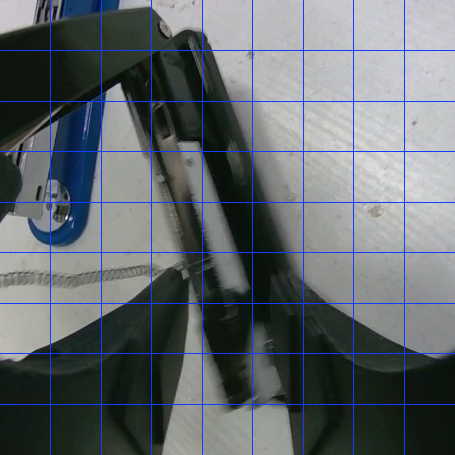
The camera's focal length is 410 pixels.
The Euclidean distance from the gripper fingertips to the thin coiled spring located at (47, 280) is 13 cm.
